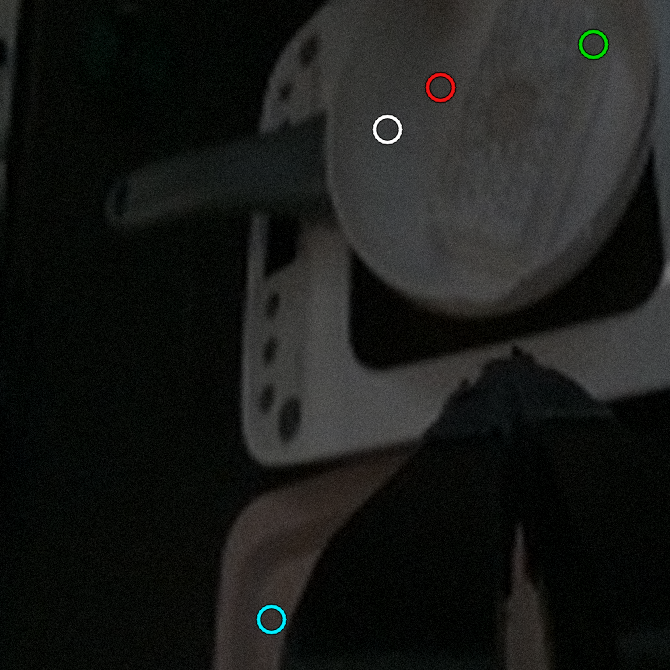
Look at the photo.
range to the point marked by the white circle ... 266 millimeters
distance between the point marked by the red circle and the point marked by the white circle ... 20 millimeters
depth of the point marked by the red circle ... 267 millimeters
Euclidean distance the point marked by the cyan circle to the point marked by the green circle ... 188 millimeters
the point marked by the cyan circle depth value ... 310 millimeters
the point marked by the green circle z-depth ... 241 millimeters
